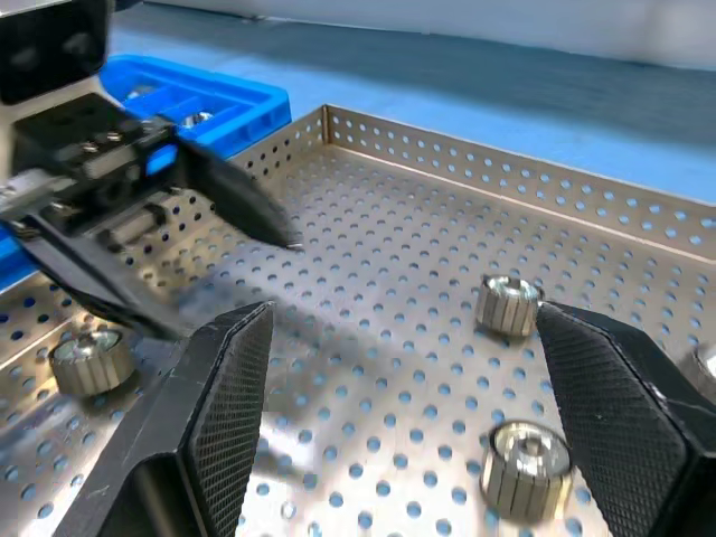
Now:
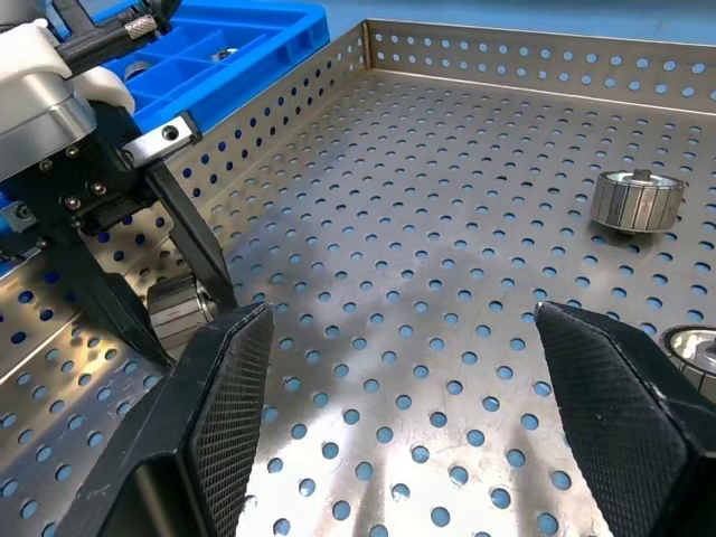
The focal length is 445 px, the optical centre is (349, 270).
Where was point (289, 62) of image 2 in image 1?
[249, 139]
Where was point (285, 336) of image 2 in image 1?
hidden
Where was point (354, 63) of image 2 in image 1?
[312, 139]
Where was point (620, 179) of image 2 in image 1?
[495, 286]
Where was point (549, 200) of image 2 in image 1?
[448, 291]
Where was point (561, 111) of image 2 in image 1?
[479, 208]
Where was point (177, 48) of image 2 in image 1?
[162, 106]
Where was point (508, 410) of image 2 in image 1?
[368, 475]
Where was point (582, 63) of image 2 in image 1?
[500, 170]
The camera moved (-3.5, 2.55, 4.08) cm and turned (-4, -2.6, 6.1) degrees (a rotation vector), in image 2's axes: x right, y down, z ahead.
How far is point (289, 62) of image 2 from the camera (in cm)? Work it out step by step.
Same point in image 1: (249, 139)
Lens distortion: small
Without the rotation = (249, 139) rotated by (4, 2.6, -6.1) degrees = (253, 117)
Disparity in y = 117 − 62 = 55 px
Pixels from centre = 117 − 270 = -153 px
Depth = (focal length × move down − pixels from centre × move ahead) / disparity = (445 × 2.55 − (-153) × 4.08) / 55 = (1134.75 − (-624.24)) / 55 = 1758.99 / 55 = 32.0 cm
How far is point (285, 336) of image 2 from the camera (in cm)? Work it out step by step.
Same point in image 1: hidden, so can't triangulate
Depth by eye ≈ 21.7 cm
